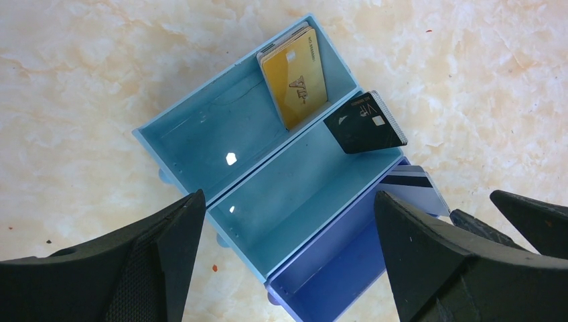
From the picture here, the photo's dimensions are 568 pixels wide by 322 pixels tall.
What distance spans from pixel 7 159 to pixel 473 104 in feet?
1.647

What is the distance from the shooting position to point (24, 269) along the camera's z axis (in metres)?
0.048

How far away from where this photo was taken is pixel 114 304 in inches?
2.86

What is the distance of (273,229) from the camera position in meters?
0.303

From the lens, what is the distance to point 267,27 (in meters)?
0.296

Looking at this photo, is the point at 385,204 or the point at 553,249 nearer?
the point at 385,204

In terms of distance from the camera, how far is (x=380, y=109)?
0.235m

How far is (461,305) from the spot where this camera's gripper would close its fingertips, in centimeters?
9.0

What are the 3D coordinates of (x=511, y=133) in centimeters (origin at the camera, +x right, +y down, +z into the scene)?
(30.6, -3.7, 39.3)

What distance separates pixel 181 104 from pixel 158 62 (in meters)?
0.085

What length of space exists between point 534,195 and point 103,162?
546mm

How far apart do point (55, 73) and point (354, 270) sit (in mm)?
327

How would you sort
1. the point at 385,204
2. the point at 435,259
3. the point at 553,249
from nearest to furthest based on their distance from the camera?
the point at 435,259, the point at 385,204, the point at 553,249

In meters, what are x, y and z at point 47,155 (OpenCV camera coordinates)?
(-0.210, -0.005, 0.249)

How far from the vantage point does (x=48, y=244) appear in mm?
253

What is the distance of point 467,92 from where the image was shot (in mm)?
369

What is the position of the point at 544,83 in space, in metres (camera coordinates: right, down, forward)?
(0.363, -0.110, 0.405)

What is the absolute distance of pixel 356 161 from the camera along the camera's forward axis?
316mm

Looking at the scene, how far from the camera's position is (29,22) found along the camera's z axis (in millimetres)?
241

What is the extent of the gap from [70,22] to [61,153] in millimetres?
114

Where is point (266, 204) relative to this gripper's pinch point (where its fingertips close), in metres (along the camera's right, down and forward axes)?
(-0.023, 0.026, 0.152)

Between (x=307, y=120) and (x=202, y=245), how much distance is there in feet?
0.529

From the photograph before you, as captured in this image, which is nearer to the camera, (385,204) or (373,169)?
(385,204)

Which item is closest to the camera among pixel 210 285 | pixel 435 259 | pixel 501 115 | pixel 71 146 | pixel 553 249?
pixel 435 259

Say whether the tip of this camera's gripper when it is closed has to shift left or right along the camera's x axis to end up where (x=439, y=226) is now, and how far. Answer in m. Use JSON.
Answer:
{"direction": "right", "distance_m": 0.050}

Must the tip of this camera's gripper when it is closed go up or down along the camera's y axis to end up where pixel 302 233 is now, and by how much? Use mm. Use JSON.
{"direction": "down", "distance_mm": 44}
